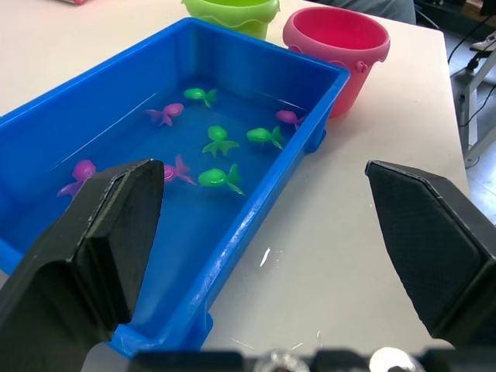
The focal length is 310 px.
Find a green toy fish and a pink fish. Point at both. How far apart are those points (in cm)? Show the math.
Green toy fish: pixel (259, 135), depth ≈ 32.1 cm
Pink fish: pixel (173, 110), depth ≈ 34.3 cm
Difference in the image plane ≈ 10.1 cm
Depth difference = 34.3 − 32.1 = 2.2 cm
Distance = √(difference in the image plane² + depth difference²) = √(10.1² + 2.2²) = 10.3 cm
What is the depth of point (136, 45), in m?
0.301
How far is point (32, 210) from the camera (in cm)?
25.0
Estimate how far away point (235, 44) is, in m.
0.345
